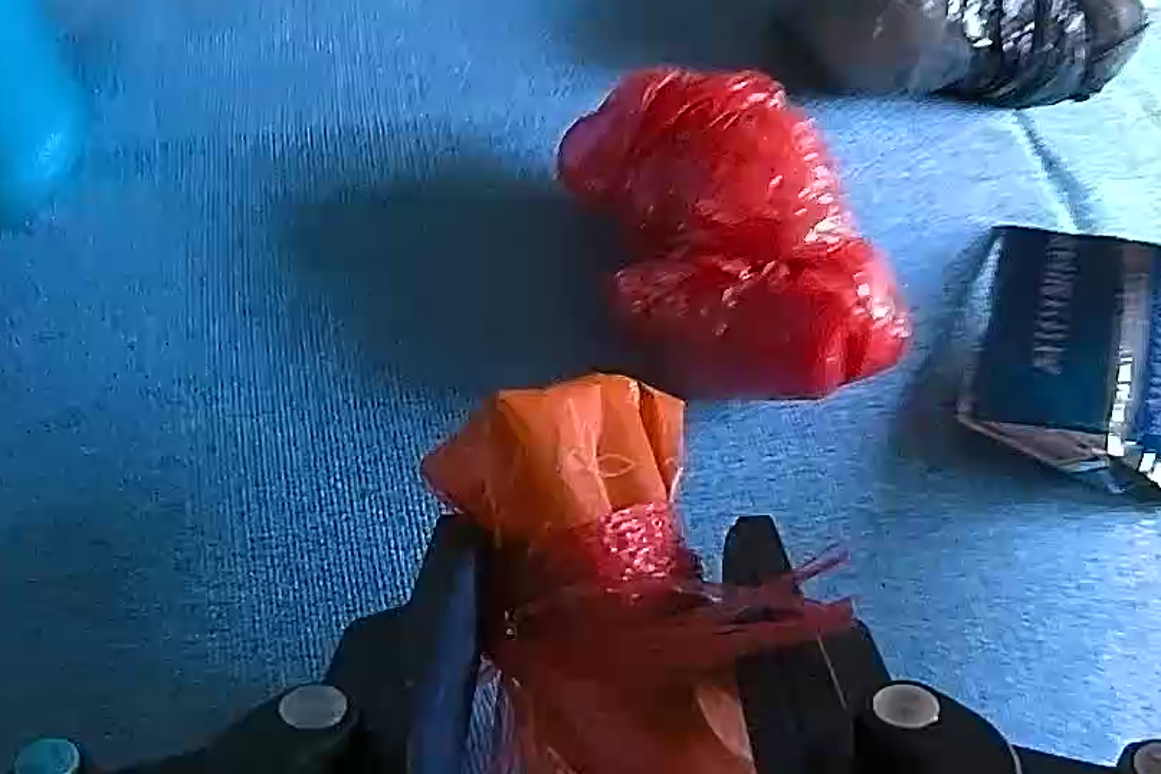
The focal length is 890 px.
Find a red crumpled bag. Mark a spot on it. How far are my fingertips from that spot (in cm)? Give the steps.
Where the fingertips would meet: at (593, 545), depth ≈ 13.1 cm
Red crumpled bag: at (728, 236), depth ≈ 16.0 cm
Forward = object depth − fingertip depth = 16.0 − 13.1 = 2.9 cm
Right of the fingertips ≈ 2.5 cm
Down from the fingertips ≈ -4.9 cm
Straight-line distance = √(forward² + right² + down²) = √(2.9² + 2.5² + (-4.9)²) = 6.2 cm
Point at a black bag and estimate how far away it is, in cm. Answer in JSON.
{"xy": [973, 6], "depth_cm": 21.1}
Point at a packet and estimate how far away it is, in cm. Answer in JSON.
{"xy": [1102, 351], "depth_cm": 17.3}
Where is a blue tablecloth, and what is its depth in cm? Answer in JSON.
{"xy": [253, 20], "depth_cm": 22.7}
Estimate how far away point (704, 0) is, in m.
0.26
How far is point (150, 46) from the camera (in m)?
0.22
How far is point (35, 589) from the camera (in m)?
0.14
